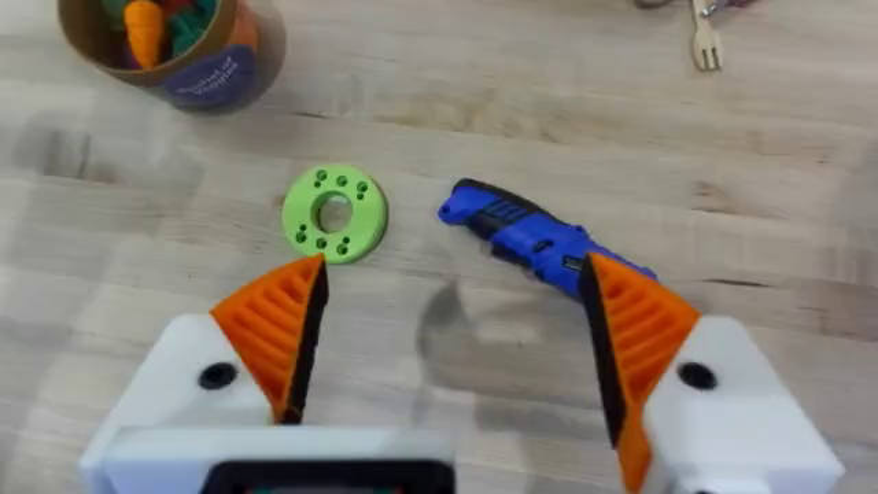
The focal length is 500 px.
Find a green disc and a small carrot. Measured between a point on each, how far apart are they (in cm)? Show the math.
Green disc: at (334, 180), depth ≈ 44.0 cm
Small carrot: at (147, 48), depth ≈ 40.4 cm
Gap across the image ≈ 17.5 cm
Depth gap = 44.0 − 40.4 = 3.6 cm
Straight-line distance = √(gap across the image² + depth gap²) = √(17.5² + 3.6²) = 17.9 cm
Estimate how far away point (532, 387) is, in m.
0.42
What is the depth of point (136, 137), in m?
0.48
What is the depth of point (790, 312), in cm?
41.6
